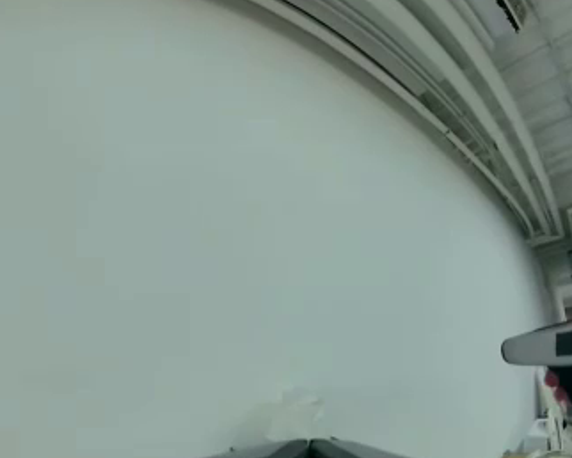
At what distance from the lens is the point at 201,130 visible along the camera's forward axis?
0.58 m

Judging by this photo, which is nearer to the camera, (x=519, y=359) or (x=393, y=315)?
(x=519, y=359)

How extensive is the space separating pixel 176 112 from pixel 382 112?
0.94 m

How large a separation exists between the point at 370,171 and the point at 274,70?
44.4cm

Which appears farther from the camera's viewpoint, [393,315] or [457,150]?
[457,150]

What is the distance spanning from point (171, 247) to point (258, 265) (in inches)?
6.24

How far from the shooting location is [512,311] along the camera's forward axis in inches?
52.16

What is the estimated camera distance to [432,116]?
133.0cm

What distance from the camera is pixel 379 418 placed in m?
0.48

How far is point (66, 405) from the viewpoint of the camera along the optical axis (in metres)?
0.25

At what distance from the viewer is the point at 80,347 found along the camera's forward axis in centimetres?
29.6

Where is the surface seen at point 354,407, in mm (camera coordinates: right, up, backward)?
(143, -366, -461)

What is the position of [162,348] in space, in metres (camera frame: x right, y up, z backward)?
(-0.187, -0.167, -0.350)

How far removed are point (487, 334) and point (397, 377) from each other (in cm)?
76.5

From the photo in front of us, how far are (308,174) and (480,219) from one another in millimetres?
1381

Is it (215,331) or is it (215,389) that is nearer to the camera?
(215,389)

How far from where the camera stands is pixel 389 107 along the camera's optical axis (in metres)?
1.27

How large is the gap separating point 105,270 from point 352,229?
0.56m

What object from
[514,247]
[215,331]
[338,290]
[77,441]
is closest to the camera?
[77,441]

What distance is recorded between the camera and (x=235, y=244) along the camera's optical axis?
49.8 cm

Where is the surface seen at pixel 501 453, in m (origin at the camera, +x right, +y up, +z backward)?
(1.013, -0.957, -0.713)

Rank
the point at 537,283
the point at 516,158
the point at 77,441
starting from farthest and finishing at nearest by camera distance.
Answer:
the point at 537,283
the point at 516,158
the point at 77,441

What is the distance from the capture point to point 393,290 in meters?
0.69
